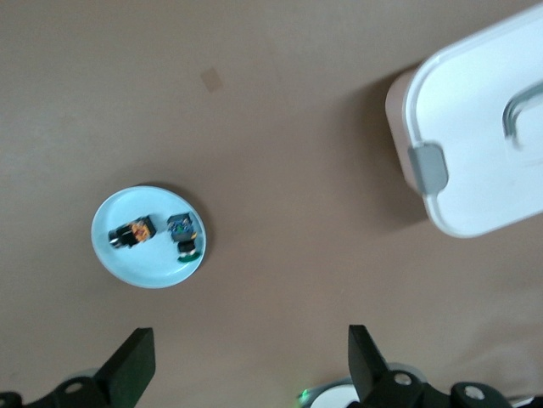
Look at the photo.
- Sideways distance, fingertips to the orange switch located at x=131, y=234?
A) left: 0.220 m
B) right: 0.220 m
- A)
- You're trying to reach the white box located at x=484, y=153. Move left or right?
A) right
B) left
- A)
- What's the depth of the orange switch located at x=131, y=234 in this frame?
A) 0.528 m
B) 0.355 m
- A)
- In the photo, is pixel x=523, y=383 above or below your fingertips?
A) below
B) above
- A)
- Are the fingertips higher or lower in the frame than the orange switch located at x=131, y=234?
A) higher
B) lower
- B)
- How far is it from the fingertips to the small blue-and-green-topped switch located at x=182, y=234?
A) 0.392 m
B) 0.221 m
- A)
